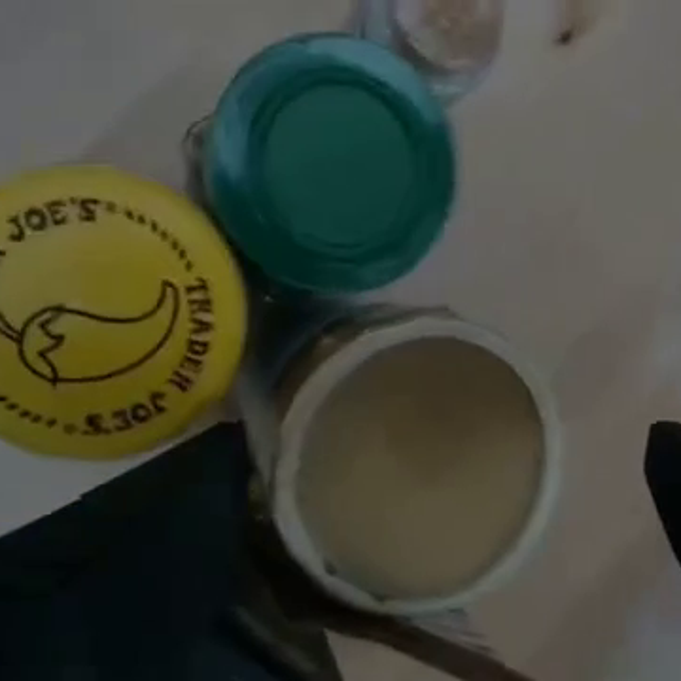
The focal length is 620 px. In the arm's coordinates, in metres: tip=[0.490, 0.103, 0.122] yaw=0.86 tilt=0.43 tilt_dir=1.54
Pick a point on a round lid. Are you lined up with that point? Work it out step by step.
Round lid: pixel (84, 292)
Going straight down, the gripper lands at: (428, 436)
Error right in the image ≈ -0.059 m
Error up in the image ≈ 0.029 m
Image right, in the arm's axes = (cos(yaw), sin(yaw)) = (cos(0.86), sin(0.86)) = (0.652, 0.758)
Image up, in the arm's axes = (-sin(yaw), cos(yaw)) = (-0.758, 0.652)
Move = error right * image right + error up * image up = -0.059 * (0.652, 0.758) + 0.029 * (-0.758, 0.652) = (-0.060, -0.026) m
New position = tip + move = (0.490, 0.103) + (-0.060, -0.026) = (0.430, 0.077) m
Distance to move = sqrt((-0.060)^2 + (-0.026)^2) = 0.065 m
Lined up (within 0.02 m)? 0.065 >= 0.02, so no
